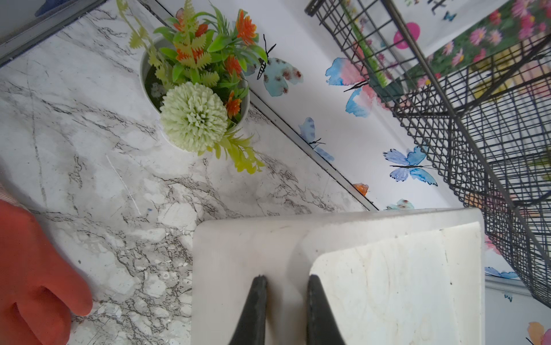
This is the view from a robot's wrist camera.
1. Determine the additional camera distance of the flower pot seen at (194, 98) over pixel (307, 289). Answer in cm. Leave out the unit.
10.1
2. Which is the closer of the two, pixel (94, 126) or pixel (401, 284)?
pixel (401, 284)
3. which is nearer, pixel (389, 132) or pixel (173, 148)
pixel (173, 148)
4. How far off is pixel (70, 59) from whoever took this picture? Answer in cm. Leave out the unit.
26.3
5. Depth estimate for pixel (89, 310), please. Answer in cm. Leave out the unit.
23.2
